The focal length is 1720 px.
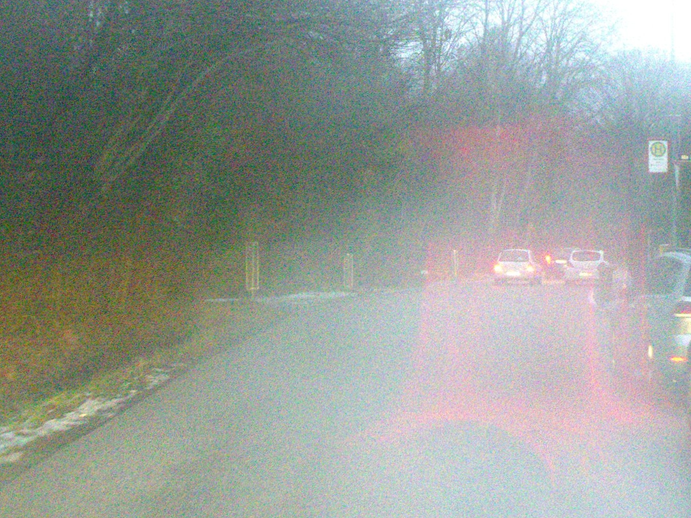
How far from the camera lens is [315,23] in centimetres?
2414

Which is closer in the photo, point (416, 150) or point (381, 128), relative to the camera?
point (381, 128)

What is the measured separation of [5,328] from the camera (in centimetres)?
2144

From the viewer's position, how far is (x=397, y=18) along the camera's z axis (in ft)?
80.0

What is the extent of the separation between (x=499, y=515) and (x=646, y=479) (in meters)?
1.71

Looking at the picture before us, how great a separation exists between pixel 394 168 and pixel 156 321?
94.0 ft

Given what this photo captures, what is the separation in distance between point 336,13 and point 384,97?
28187 millimetres

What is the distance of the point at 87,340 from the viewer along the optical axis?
25.7 meters

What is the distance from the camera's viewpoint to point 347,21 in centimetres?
2275

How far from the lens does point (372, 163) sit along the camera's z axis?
2262 inches

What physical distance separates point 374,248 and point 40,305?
35.8 meters

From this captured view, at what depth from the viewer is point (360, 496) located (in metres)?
9.88

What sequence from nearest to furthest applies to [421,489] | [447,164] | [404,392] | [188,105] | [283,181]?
[421,489], [404,392], [188,105], [283,181], [447,164]

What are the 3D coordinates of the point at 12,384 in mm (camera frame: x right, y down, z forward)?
(-3599, 1350, 18705)

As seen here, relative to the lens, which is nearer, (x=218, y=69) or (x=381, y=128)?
(x=218, y=69)

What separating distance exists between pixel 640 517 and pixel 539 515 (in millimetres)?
565

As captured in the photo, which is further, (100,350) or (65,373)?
(100,350)

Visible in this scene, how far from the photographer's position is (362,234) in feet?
188

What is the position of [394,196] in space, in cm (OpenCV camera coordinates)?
(178, -224, 6232)

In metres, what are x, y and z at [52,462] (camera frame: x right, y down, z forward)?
(-1.96, 1.35, 11.55)

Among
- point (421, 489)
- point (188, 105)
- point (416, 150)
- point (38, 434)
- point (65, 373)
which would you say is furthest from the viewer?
point (416, 150)

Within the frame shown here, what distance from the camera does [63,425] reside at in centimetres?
1414

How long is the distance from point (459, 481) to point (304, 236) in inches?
1567
